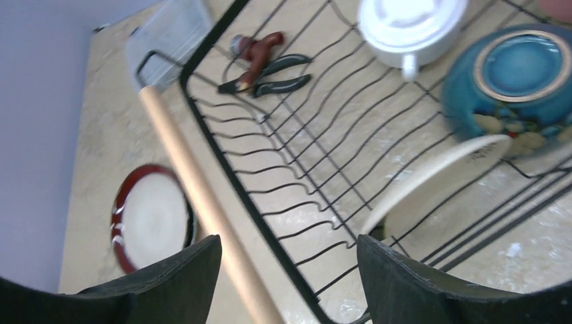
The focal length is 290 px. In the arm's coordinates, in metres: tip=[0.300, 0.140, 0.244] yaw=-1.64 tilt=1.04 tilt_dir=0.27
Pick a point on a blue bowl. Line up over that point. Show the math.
Blue bowl: at (507, 86)
Going straight down, the gripper lands at: (386, 232)
Gap right in the image ~ 0.123 m
Gap up in the image ~ 0.115 m
Image right, in the arm's axes = (cos(yaw), sin(yaw)) = (cos(-1.64), sin(-1.64)) = (-0.069, -0.998)
Image up, in the arm's axes = (-sin(yaw), cos(yaw)) = (0.998, -0.069)
Move = gap right * image right + gap up * image up = 0.123 * (-0.069, -0.998) + 0.115 * (0.998, -0.069) = (0.106, -0.131) m
Target = tip + move = (0.300, 0.140) + (0.106, -0.131) = (0.406, 0.009) m
Distance to move = sqrt(0.106**2 + (-0.131)**2) = 0.169 m
Already lined up (within 0.02 m)? 0.169 >= 0.02, so no
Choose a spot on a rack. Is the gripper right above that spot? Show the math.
Rack: at (316, 148)
Going straight down, the gripper lands at: (386, 232)
Gap right in the image ~ -0.084 m
Gap up in the image ~ 0.113 m
Image right, in the arm's axes = (cos(yaw), sin(yaw)) = (cos(-1.64), sin(-1.64)) = (-0.069, -0.998)
Image up, in the arm's axes = (-sin(yaw), cos(yaw)) = (0.998, -0.069)
Move = gap right * image right + gap up * image up = -0.084 * (-0.069, -0.998) + 0.113 * (0.998, -0.069) = (0.119, 0.076) m
Target = tip + move = (0.300, 0.140) + (0.119, 0.076) = (0.419, 0.216) m
Distance to move = sqrt(0.119**2 + 0.076**2) = 0.141 m
Lined up (within 0.02 m)? 0.141 >= 0.02, so no
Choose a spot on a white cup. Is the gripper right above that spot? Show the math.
White cup: at (410, 28)
Going straight down, the gripper lands at: (386, 232)
Gap right in the image ~ 0.056 m
Gap up in the image ~ 0.200 m
Image right, in the arm's axes = (cos(yaw), sin(yaw)) = (cos(-1.64), sin(-1.64)) = (-0.069, -0.998)
Image up, in the arm's axes = (-sin(yaw), cos(yaw)) = (0.998, -0.069)
Move = gap right * image right + gap up * image up = 0.056 * (-0.069, -0.998) + 0.200 * (0.998, -0.069) = (0.196, -0.070) m
Target = tip + move = (0.300, 0.140) + (0.196, -0.070) = (0.496, 0.070) m
Distance to move = sqrt(0.196**2 + (-0.070)**2) = 0.208 m
Lined up (within 0.02 m)? 0.208 >= 0.02, so no
